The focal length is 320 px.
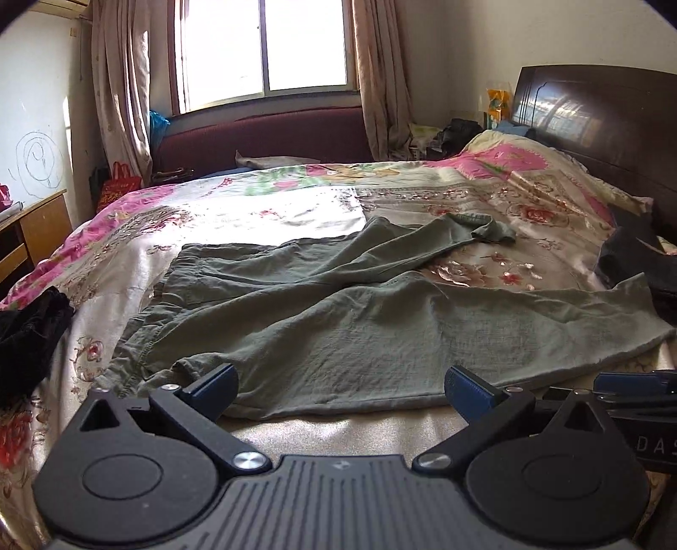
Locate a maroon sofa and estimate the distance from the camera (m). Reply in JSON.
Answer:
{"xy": [262, 134], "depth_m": 2.029}

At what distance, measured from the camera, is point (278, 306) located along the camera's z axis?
37.6 centimetres

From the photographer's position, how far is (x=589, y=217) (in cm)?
60.0

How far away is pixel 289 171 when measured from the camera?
46.01 inches

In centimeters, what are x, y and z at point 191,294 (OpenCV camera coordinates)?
(-20.4, 0.1, 39.5)

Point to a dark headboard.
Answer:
(592,114)

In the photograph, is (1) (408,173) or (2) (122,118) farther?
(2) (122,118)

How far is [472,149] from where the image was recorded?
52.16 inches

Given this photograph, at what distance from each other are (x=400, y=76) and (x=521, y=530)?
2.44 metres

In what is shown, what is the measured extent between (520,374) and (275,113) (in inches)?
94.73

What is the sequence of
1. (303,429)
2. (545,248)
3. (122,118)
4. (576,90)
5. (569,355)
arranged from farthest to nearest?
1. (122,118)
2. (576,90)
3. (545,248)
4. (569,355)
5. (303,429)

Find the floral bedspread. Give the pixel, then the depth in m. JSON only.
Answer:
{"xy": [271, 215], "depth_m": 0.708}

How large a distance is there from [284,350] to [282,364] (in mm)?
16

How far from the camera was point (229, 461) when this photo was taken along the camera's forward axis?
0.06m

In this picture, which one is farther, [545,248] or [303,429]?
[545,248]

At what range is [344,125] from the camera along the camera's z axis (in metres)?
2.03

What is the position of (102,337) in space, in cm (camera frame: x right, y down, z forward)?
(-32.7, 6.0, 33.7)

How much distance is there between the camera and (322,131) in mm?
2043

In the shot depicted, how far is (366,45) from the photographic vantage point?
172.7 centimetres

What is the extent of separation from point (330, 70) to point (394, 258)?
7.560 ft
